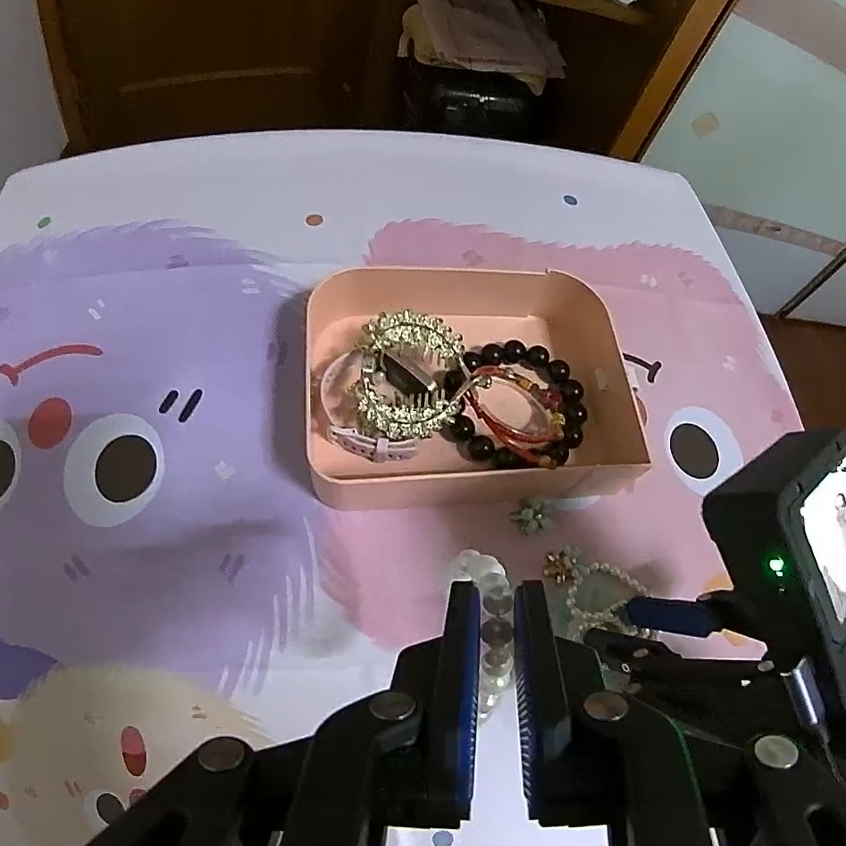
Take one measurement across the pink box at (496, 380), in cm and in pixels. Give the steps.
Real size ≈ 18.5 cm
Edges: (304, 392), (625, 372)
Size in pixels = √((625 − 304)² + (392 − 372)²) = 322 px
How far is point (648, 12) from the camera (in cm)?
61.6
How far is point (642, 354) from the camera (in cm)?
38.3
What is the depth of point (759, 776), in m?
0.06
